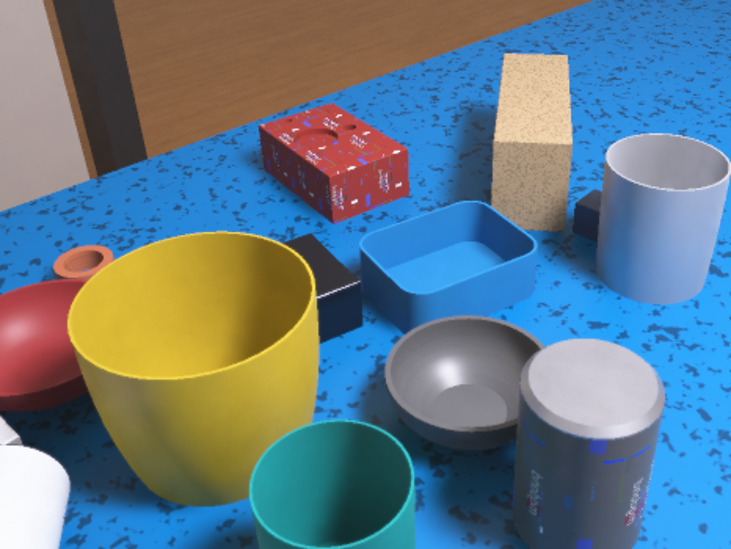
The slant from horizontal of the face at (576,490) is 90°.
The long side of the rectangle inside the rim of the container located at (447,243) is 5 in.
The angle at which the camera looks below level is 36°.
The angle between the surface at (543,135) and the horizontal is 2°.
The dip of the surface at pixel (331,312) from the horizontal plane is 90°.
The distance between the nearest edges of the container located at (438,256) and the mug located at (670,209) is 2 in.
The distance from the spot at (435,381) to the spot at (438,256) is 6 in.
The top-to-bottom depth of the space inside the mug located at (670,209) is 4 in.
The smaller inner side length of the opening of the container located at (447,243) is 4 in.
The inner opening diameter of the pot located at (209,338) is 5 in.
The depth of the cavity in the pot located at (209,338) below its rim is 4 in.
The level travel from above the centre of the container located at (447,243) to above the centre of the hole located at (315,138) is 8 in.
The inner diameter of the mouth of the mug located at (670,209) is 4 in.
